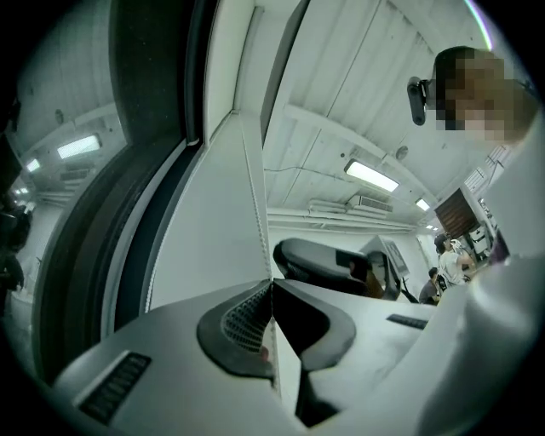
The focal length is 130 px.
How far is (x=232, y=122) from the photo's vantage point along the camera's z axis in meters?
0.642

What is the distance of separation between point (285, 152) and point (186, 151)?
52.44 inches

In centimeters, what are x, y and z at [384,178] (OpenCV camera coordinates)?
(160.0, -55.9, 146.5)

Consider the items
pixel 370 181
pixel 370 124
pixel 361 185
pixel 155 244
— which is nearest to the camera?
pixel 155 244

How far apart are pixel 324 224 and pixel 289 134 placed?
174.6 cm

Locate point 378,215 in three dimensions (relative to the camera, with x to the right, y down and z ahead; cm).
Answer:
(239.7, -5.1, 244.5)

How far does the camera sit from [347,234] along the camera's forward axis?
2705 millimetres

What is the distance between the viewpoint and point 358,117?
3.601 feet

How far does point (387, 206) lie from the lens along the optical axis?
239.0 cm

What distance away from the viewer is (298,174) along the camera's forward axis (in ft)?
5.699

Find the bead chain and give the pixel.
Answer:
(254, 197)

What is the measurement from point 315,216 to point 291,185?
2.083ft

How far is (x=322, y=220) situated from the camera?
7.048ft

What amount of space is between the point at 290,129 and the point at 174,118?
1.297 meters

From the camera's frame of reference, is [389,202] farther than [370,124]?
Yes

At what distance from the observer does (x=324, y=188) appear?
2004mm

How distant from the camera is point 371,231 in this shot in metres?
2.895

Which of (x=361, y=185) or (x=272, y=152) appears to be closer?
(x=272, y=152)
